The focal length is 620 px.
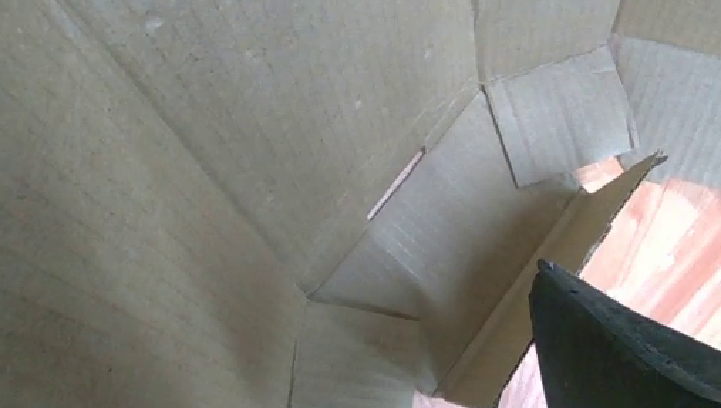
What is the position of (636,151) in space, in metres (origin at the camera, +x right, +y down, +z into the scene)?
(0.098, -0.019, 0.215)

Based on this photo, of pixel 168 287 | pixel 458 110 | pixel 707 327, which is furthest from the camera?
pixel 707 327

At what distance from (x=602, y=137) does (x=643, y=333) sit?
0.127 metres

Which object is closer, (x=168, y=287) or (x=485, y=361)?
(x=168, y=287)

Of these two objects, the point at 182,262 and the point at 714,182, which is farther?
the point at 714,182

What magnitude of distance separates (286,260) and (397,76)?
5.8cm

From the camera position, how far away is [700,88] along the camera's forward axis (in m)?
0.198

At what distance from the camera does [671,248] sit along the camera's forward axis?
0.222 meters

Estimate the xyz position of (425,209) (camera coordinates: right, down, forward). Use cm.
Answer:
(2.1, 0.2, 19.9)

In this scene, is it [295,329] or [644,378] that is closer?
[644,378]

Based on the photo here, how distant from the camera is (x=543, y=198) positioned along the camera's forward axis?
0.682 ft

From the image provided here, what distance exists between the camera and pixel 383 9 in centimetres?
13.9

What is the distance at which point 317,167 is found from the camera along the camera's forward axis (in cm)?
15.4

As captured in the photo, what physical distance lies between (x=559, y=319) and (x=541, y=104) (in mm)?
103

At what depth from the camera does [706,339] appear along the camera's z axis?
0.730 feet

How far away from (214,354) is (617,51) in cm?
16.2

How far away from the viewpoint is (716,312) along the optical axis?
0.737 feet

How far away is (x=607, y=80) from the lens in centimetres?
20.9

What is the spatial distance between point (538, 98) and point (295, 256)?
0.100m

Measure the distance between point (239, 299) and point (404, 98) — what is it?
0.070 m

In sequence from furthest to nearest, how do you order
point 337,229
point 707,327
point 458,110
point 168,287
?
point 707,327, point 458,110, point 337,229, point 168,287

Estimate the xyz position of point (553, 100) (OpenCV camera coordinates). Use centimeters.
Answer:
(6.6, -3.5, 20.8)

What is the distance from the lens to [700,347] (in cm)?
9.3
